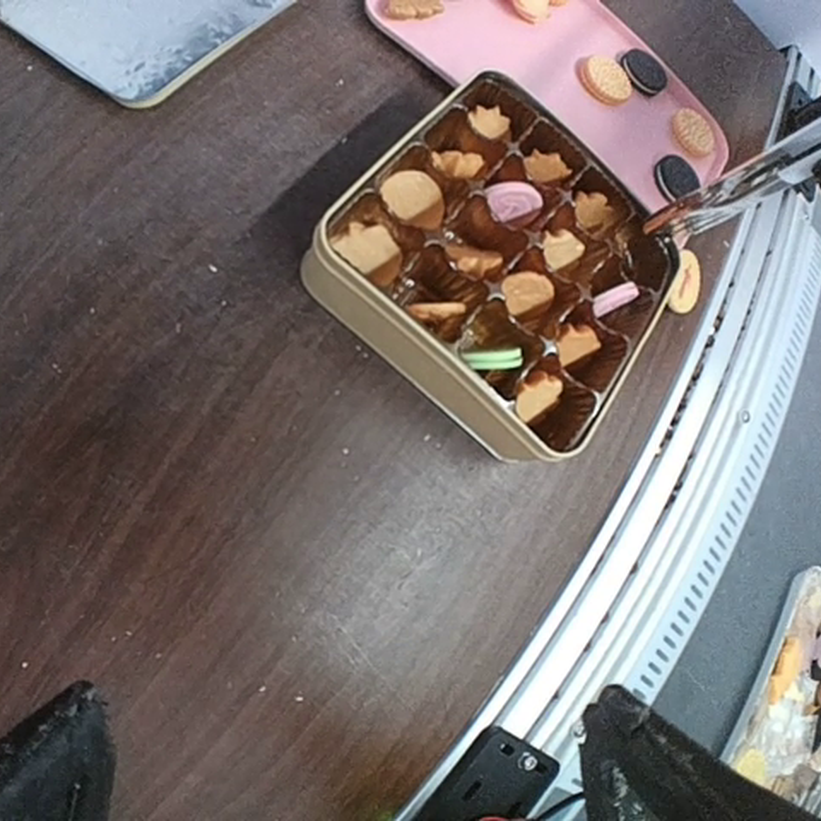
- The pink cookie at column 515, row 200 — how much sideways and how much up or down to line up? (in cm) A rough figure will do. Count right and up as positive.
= [10, 8]
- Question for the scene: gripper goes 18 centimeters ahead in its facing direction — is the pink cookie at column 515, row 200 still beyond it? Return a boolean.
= true
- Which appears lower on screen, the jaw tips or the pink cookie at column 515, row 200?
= the jaw tips
